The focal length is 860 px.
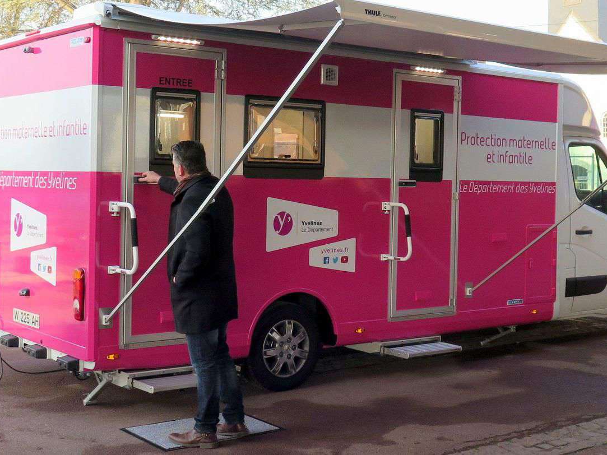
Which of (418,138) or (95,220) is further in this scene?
(418,138)

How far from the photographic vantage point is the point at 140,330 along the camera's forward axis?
19.4 feet

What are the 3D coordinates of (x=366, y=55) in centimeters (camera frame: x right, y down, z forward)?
(51, -140, 699)

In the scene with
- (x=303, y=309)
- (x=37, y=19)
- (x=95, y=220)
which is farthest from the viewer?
(x=37, y=19)

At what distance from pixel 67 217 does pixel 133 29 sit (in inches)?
53.0

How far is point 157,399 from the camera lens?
6605mm

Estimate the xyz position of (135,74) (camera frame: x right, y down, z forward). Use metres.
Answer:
(-1.12, -1.02, 5.77)

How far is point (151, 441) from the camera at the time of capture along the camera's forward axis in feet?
18.1

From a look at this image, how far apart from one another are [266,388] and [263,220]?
51.7 inches

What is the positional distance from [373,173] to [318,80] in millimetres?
918

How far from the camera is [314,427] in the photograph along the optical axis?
595cm

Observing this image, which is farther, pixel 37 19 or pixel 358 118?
pixel 37 19

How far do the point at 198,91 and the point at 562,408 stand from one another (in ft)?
12.0

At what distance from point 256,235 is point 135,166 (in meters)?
1.10

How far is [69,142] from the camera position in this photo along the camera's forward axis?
5883mm

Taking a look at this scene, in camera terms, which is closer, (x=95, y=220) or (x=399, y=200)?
(x=95, y=220)

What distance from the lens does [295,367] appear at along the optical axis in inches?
270

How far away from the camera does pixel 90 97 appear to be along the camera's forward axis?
564 cm

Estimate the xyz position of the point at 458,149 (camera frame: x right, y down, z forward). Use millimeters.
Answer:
(1384, -692, 7658)

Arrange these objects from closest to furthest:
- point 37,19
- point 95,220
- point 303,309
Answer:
point 95,220 → point 303,309 → point 37,19

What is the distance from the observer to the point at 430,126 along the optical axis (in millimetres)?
7459

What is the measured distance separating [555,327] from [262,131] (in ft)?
20.6

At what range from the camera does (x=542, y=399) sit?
685cm
